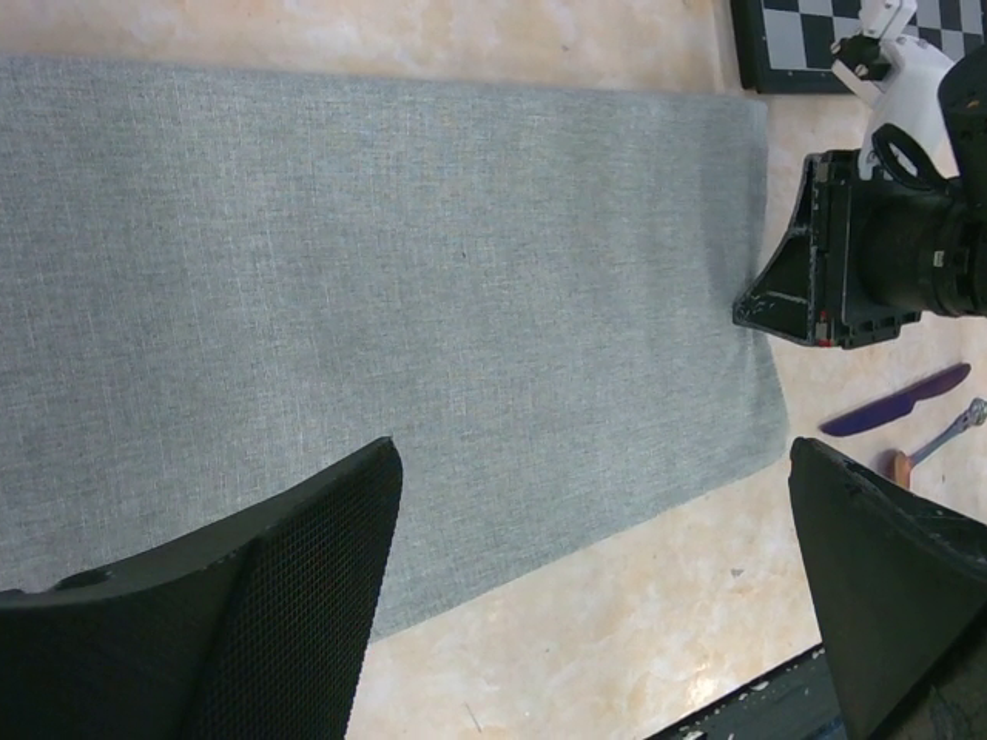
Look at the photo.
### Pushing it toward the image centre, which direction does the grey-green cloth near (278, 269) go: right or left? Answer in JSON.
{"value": "right"}

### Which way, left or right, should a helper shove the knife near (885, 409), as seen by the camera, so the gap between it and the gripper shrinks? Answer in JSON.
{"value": "left"}

